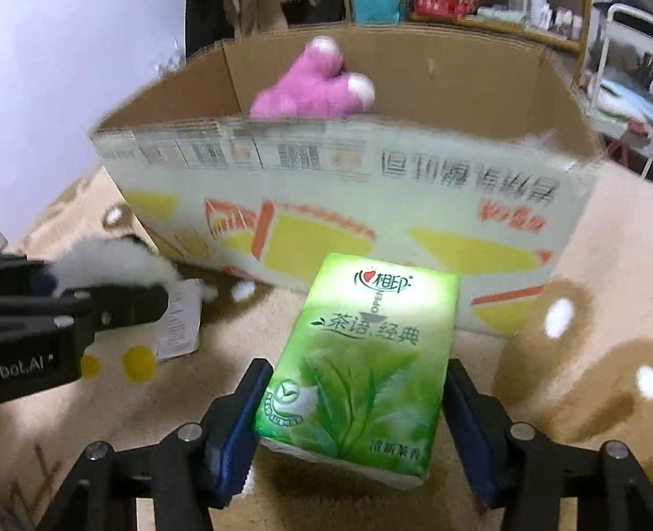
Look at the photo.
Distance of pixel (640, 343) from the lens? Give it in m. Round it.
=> 0.13 m.
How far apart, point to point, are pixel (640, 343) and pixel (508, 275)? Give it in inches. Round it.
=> 5 in.
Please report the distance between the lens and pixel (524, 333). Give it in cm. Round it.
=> 16 cm.
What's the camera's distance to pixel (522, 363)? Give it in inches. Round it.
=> 6 in.
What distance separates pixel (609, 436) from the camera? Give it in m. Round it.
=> 0.11 m.
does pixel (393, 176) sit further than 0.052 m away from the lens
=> Yes.
